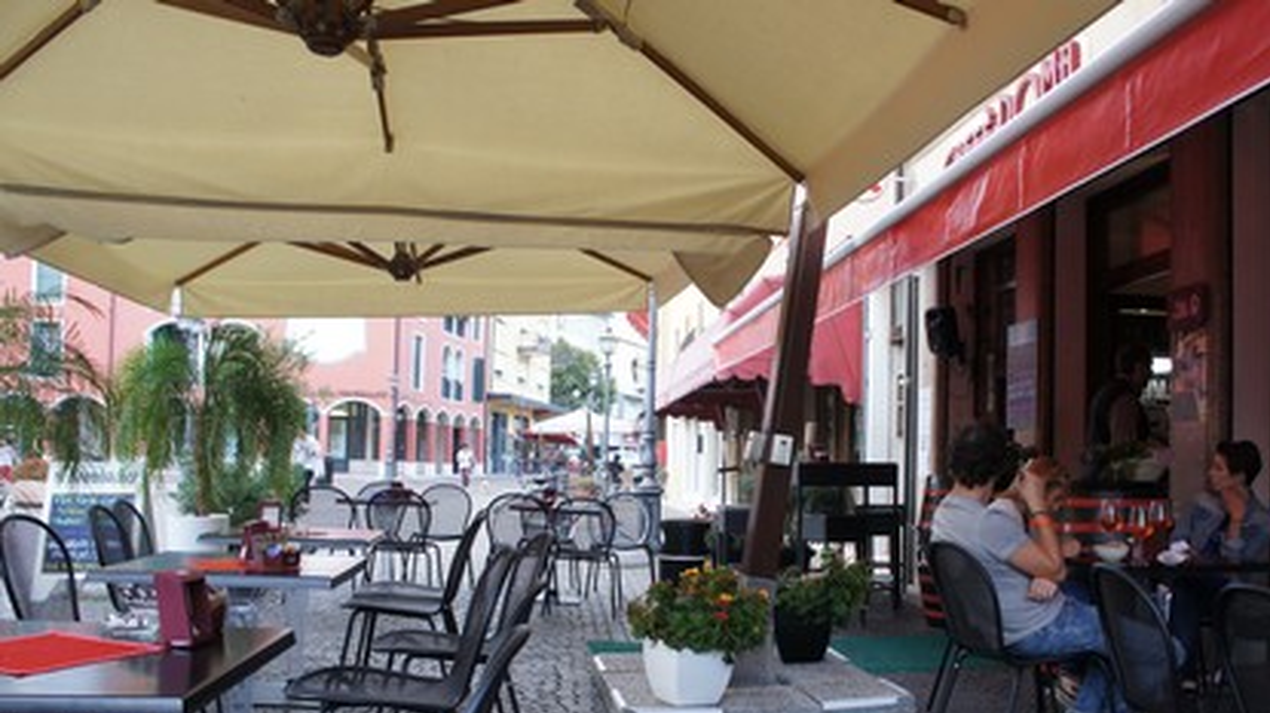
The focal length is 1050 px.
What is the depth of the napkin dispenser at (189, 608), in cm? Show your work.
Edge pixels: (189, 572), (189, 647)
Physical size ≈ 14.8 cm
Apparent size = 647 − 572 = 75 px
Distance from the camera = focal length × physical size / apparent size = 1050 × 14.8 / 75 = 207.2 cm
